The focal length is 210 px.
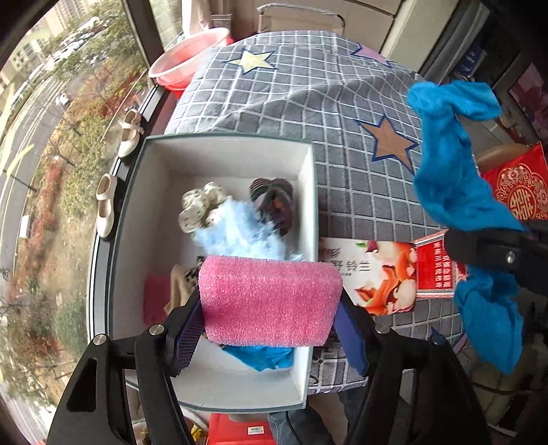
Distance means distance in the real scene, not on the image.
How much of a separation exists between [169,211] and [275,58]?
1.436 ft

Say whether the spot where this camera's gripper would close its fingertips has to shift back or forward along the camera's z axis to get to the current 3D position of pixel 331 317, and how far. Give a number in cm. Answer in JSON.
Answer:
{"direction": "back", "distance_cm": 2.9}

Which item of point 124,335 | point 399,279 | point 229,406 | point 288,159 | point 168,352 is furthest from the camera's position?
point 288,159

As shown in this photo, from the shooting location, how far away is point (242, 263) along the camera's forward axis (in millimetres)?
102

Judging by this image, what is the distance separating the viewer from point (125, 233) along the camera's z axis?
0.624ft

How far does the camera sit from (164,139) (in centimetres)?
21.4

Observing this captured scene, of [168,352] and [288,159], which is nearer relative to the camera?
[168,352]

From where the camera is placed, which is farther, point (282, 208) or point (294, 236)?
point (294, 236)

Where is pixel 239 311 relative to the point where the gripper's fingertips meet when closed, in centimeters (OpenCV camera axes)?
(-1.4, 0.3, -3.3)

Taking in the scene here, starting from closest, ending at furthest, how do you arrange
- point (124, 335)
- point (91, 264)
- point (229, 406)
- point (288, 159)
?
1. point (229, 406)
2. point (124, 335)
3. point (288, 159)
4. point (91, 264)

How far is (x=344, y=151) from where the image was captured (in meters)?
0.33

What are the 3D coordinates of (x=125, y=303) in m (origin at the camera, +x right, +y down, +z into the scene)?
(-0.161, 0.079, 0.187)

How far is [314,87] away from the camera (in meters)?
0.34

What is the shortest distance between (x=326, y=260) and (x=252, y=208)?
99mm

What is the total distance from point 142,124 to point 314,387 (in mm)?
1070

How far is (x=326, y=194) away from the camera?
310mm

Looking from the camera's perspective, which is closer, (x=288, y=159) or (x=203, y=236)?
(x=203, y=236)

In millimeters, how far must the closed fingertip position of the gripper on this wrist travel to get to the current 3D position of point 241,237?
88

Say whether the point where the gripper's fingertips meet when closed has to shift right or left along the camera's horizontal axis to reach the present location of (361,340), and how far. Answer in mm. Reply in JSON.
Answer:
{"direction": "right", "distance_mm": 36}

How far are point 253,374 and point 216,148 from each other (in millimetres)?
294

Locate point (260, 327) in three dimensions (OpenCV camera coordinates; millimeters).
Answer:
(-5, 48, 101)

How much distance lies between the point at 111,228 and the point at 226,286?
75.5cm

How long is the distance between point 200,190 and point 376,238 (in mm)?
266

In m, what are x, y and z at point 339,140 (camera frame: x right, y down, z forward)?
(0.127, -0.167, 0.336)

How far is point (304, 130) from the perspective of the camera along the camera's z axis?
1.109ft

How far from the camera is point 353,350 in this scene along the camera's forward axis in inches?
2.88

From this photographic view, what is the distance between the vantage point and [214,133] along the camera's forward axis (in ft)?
0.71
